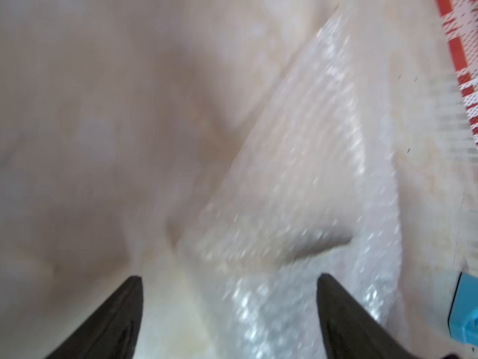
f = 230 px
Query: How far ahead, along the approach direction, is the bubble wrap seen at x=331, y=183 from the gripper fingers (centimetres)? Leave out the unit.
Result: 9.4
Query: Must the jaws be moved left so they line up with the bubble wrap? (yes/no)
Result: no
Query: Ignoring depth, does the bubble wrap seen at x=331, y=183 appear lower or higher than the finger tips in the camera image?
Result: higher
